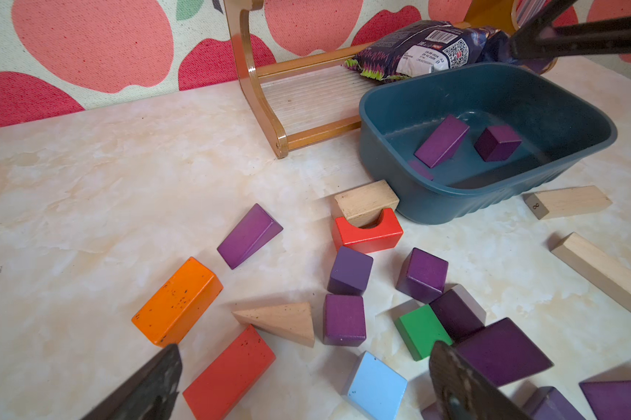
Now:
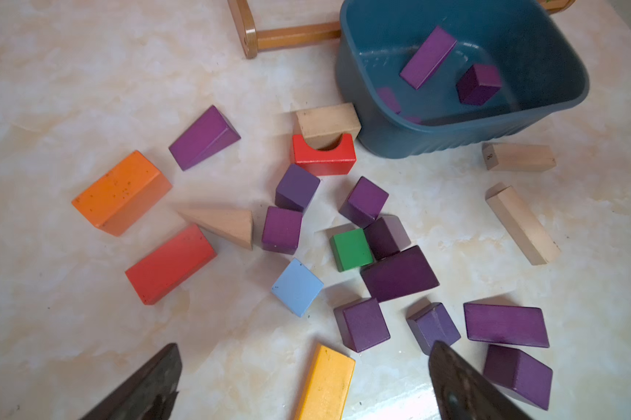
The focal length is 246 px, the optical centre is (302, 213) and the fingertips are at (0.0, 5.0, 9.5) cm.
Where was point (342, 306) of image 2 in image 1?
[431, 406]
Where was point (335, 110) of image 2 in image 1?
[370, 189]
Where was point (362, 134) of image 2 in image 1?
[401, 206]
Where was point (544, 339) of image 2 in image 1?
out of view
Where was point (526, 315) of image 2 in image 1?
out of view
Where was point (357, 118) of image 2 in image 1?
[393, 192]
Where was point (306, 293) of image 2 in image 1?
[390, 395]
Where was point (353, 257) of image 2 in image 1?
[428, 340]
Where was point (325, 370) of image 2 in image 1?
out of view
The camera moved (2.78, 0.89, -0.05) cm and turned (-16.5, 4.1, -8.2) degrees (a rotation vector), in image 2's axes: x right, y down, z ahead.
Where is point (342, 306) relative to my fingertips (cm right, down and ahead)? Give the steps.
In image 1: (431, 406)
Lens distortion: small, but non-square pixels can throw off triangulation
Depth ~ 20.2 cm
Right of the camera ~ 3.3 cm
Down from the camera ~ 7.2 cm
Offset = (right, down, depth) - fingertips = (3.3, 7.2, 20.2) - (0.0, 5.0, 9.5) = (3.3, 2.2, 10.7) cm
Between the fingers? no
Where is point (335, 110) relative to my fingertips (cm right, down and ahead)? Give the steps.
In image 1: (370, 189)
Lens distortion: small
Without the rotation = (370, 189) rotated by (16.5, -4.1, 8.2) degrees = (363, 124)
Disparity in x = 363 - 335 = 28 px
Pixels from centre = 363 - 302 = 61 px
Depth = (focal length * move right - pixels from centre * move ahead) / disparity = (246 * 2.78 - 61 * (-0.05)) / 28 = (683.88 - (-3.05)) / 28 = 686.93 / 28 = 24.5 cm
Right of the camera ~ 3.3 cm
Down from the camera ~ -9.6 cm
Offset = (right, down, depth) - fingertips = (3.3, -9.6, 24.5) - (0.0, 5.0, 9.5) = (3.3, -14.6, 15.0) cm
Between the fingers? no
